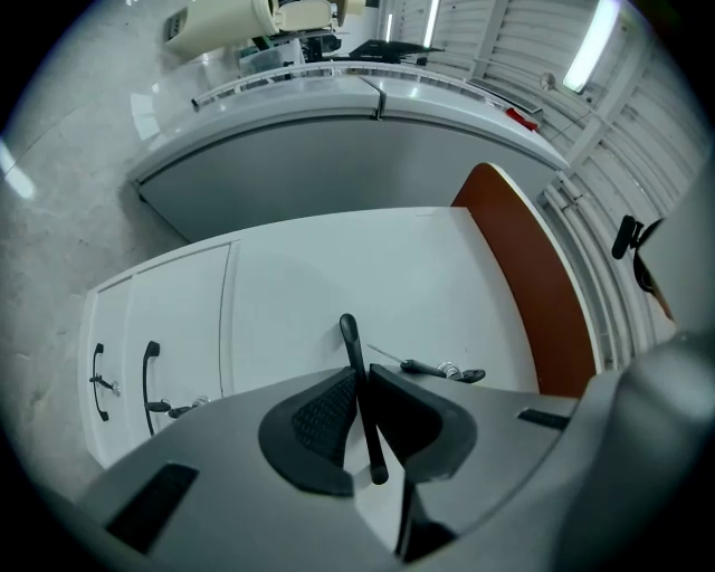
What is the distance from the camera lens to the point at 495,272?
144 millimetres

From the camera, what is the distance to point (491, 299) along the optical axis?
0.434 ft

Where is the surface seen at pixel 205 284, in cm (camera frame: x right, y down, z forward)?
(-14.5, 0.2, 12.7)

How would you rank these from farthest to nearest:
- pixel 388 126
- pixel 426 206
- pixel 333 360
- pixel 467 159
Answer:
pixel 426 206 > pixel 467 159 > pixel 388 126 > pixel 333 360

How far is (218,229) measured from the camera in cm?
44.8

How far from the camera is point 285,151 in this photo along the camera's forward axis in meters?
0.30

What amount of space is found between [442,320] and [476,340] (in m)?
0.04

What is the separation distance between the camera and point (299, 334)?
0.12 metres

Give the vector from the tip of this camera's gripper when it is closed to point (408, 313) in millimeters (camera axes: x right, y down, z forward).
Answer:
(30, -30, 17)

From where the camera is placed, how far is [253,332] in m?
0.12

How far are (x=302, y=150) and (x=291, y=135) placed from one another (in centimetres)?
4.1

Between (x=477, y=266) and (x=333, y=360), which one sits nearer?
(x=333, y=360)

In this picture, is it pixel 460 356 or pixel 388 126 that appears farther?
pixel 388 126

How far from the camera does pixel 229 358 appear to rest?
107 millimetres

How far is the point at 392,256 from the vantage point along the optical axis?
146 millimetres

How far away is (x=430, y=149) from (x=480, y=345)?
46.0 cm

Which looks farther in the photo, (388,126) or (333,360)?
(388,126)

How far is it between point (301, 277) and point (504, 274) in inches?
7.73

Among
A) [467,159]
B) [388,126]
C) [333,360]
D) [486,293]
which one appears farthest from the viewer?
[467,159]

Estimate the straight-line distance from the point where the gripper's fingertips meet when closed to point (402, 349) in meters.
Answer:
0.03

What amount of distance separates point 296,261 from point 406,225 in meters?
0.11

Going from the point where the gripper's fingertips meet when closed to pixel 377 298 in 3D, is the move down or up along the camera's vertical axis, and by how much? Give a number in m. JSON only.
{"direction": "up", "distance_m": 0.041}

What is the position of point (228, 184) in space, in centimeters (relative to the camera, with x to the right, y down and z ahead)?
(-33.0, -24.7, 33.0)

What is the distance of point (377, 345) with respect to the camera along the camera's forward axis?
0.12 m

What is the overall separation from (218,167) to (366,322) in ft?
1.56

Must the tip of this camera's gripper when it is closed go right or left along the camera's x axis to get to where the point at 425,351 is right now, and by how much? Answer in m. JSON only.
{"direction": "right", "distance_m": 0.041}

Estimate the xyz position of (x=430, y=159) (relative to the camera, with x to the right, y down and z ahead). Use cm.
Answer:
(18.9, -32.9, 37.3)
